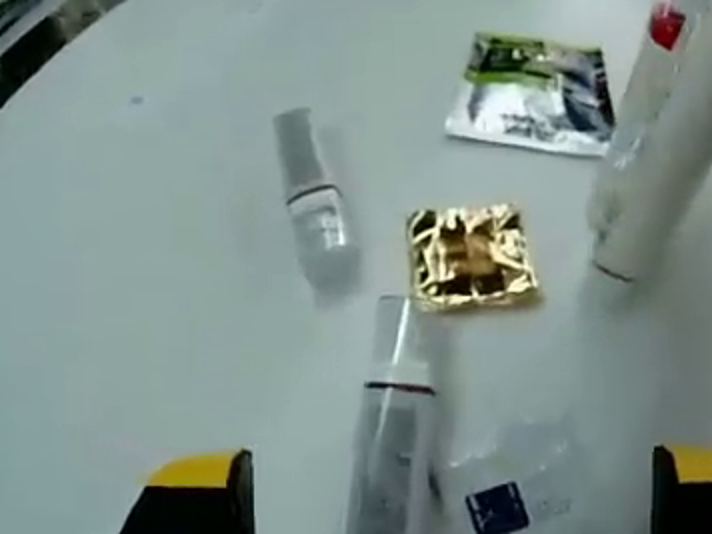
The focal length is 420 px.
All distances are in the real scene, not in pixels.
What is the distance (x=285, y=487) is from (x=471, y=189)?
0.187 m

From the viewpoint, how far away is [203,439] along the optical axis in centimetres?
18.9

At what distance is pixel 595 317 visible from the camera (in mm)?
181

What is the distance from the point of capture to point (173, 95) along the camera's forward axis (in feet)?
1.208

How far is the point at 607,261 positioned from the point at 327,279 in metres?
0.136

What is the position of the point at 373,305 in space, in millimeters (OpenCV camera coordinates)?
(8, 19, 210)

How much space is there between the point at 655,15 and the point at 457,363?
17.5cm

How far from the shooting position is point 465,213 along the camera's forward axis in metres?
0.226

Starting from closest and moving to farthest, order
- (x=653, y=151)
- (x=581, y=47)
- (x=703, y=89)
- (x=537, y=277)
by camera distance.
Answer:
(x=703, y=89)
(x=653, y=151)
(x=537, y=277)
(x=581, y=47)

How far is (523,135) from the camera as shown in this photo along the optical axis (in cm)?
25.1

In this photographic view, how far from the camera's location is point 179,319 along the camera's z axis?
22.8cm

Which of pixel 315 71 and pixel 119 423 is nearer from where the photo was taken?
pixel 119 423

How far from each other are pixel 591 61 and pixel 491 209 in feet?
0.644

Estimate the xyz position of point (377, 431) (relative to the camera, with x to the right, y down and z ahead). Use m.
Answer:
(0.006, 0.061, 0.150)

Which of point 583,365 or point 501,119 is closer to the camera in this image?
point 583,365

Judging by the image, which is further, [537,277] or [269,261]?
[269,261]

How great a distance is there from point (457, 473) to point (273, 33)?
43.1 cm

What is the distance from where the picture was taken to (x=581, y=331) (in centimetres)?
18.0

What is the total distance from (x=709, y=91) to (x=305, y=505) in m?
0.209

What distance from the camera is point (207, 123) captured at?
0.325m

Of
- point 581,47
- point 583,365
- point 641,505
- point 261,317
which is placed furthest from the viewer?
point 581,47

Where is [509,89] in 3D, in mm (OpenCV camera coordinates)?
(107, -132, 276)

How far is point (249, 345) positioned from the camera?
0.211 m
